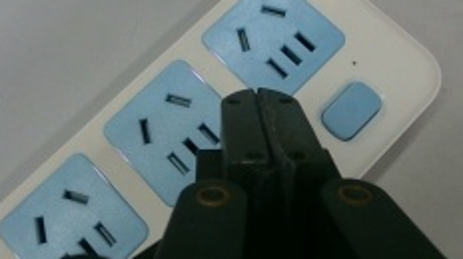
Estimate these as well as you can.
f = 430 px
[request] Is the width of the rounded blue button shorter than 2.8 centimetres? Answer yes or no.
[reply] Yes.
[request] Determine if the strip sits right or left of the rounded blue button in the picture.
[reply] Left.
